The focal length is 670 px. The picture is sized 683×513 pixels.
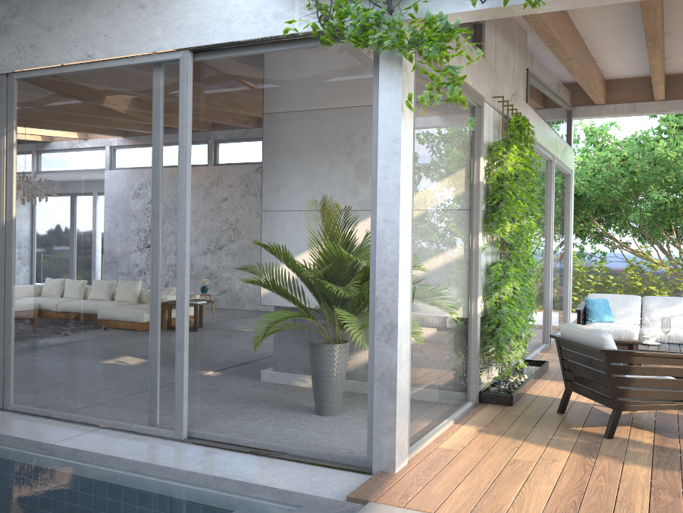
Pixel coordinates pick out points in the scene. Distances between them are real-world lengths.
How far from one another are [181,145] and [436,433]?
107 inches

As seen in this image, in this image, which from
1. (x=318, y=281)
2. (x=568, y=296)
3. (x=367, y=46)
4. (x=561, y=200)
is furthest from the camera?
(x=568, y=296)

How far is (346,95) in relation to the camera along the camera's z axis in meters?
4.26

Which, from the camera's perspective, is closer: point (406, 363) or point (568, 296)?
point (406, 363)

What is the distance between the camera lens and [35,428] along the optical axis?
502cm

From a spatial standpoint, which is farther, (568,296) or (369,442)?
(568,296)

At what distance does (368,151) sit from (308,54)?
0.79 meters

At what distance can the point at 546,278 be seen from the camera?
9.29m

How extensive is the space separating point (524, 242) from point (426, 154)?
2.31m

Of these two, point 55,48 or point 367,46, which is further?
point 55,48

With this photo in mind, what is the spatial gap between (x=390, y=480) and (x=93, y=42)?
3.79 metres

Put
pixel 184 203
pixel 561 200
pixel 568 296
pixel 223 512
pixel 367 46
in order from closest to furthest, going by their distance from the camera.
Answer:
pixel 223 512 < pixel 367 46 < pixel 184 203 < pixel 561 200 < pixel 568 296

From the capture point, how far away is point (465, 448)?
14.9 feet

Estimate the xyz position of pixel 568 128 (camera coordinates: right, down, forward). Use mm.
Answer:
(3726, -2100, 10953)

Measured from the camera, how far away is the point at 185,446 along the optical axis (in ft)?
15.2

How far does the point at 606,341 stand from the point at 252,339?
2.54m

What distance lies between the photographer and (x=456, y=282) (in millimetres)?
5313

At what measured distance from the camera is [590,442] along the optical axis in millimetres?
4730

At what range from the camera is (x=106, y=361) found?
5055 millimetres

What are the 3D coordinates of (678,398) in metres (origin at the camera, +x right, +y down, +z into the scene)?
(2.47, 1.03, 4.88)

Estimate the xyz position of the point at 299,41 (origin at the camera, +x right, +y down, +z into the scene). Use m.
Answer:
(-0.28, -1.41, 4.40)

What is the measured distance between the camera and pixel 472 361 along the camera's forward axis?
5.80 metres

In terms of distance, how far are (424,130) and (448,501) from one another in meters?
2.36
